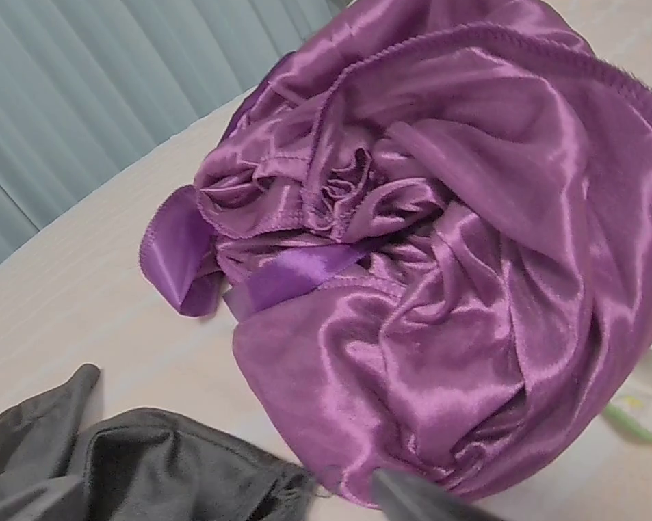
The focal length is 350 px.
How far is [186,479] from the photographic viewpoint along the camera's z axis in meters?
0.110

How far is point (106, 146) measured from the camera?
1139 millimetres

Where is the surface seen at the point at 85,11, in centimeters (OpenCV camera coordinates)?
(-76.4, -92.3, 92.3)

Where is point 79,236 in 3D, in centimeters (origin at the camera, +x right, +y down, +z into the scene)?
(-41.9, -5.1, 51.4)

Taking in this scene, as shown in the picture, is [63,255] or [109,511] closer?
[109,511]

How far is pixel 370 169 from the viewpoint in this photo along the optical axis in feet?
0.462

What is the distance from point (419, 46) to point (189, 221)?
14.1 centimetres

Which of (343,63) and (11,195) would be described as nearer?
(343,63)

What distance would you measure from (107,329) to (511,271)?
0.841 feet

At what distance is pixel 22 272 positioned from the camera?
0.536 m

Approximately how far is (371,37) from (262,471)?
187mm

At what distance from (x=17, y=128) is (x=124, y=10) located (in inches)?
23.08

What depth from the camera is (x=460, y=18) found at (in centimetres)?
13.8

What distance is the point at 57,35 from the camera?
0.901 meters

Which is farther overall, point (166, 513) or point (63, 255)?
point (63, 255)

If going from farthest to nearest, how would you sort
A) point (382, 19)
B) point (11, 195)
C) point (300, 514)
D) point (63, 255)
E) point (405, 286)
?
point (11, 195), point (63, 255), point (382, 19), point (405, 286), point (300, 514)

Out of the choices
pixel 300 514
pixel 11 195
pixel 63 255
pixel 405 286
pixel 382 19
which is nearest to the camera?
pixel 300 514

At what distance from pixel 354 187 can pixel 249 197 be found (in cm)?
7.5

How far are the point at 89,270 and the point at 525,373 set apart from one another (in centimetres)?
41.8

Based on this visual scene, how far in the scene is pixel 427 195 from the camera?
11.7cm

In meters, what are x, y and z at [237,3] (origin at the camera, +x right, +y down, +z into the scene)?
(-0.272, -0.996, 1.189)

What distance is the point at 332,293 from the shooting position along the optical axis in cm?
12.8

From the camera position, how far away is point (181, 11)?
109.9cm
